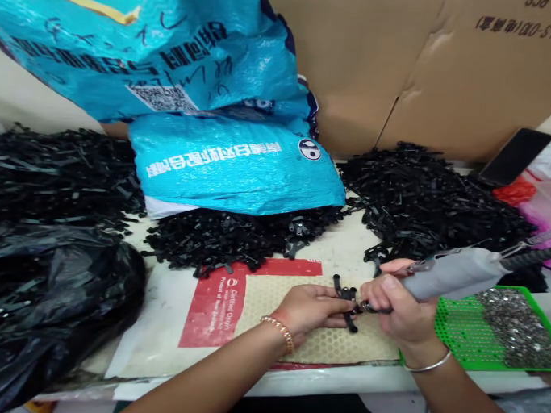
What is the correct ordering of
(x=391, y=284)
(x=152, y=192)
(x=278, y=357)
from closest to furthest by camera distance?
1. (x=391, y=284)
2. (x=278, y=357)
3. (x=152, y=192)

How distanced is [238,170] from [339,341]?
1.180 feet

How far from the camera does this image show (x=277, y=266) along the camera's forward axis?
45.2cm

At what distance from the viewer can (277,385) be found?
12.38 inches

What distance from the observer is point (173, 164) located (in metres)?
0.419

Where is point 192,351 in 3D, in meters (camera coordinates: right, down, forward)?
(-0.111, 0.262, 0.355)

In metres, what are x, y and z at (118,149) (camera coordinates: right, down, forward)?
(-0.329, -0.160, 0.583)

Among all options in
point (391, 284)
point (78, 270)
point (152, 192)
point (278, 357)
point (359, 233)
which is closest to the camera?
point (391, 284)

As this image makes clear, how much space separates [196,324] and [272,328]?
0.499 feet

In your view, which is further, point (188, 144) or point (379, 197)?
point (379, 197)

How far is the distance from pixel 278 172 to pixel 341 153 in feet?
1.032

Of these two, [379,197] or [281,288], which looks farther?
[379,197]

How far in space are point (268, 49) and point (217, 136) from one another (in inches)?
6.69

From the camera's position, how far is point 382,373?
0.323 metres

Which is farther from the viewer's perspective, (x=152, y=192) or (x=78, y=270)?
(x=152, y=192)

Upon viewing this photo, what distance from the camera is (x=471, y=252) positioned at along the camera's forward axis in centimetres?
18.7

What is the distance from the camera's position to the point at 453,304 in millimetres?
386

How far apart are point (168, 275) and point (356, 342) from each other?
1.059 feet

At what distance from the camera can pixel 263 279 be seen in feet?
1.361

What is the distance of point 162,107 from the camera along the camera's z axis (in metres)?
0.375

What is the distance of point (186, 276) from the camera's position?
44.0 centimetres

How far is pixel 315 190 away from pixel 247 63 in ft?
0.836

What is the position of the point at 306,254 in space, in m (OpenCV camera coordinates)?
(0.060, 0.119, 0.468)
